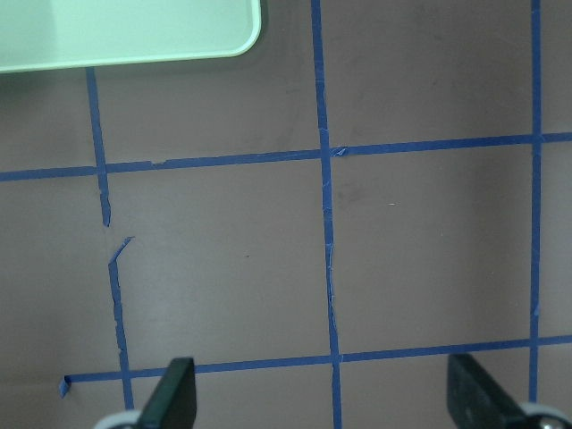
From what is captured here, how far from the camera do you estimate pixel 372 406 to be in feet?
1.620

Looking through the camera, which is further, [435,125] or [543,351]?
[543,351]

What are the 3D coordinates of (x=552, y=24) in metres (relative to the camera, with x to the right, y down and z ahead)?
(0.285, -0.205, 0.442)

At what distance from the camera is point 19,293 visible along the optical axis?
1.519 feet

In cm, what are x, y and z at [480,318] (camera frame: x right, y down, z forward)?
(22.6, 12.0, 48.4)

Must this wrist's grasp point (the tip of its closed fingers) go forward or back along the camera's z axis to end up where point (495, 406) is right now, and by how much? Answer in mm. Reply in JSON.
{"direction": "back", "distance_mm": 48}

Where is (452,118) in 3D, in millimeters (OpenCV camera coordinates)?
(181, -107, 453)

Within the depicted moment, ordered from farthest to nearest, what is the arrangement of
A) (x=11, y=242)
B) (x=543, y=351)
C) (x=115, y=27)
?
(x=543, y=351)
(x=11, y=242)
(x=115, y=27)

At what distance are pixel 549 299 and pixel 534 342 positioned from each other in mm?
54

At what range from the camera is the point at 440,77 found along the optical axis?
1.464 ft

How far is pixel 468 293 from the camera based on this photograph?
479mm

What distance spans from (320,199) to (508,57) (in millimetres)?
254

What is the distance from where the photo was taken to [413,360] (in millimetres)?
488

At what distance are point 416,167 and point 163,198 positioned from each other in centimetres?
28.1

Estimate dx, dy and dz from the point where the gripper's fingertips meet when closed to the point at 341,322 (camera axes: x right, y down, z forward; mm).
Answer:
(51, 65, 319)

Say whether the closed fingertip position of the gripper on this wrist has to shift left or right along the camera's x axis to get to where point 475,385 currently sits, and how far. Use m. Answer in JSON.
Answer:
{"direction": "right", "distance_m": 0.044}

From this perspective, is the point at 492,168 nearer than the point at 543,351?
Yes

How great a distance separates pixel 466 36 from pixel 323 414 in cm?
45.6

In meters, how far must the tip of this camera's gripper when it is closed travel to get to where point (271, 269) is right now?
0.310

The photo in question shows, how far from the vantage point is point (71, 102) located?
439mm

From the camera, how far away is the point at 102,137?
17.49 inches

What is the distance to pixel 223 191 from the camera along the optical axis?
45.6cm

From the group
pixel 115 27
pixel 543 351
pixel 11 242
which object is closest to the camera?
pixel 115 27

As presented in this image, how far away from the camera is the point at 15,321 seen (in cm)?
46.7

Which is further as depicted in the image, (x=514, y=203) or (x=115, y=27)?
(x=514, y=203)

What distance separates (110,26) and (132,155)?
133mm

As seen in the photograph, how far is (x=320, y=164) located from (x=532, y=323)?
1.028ft
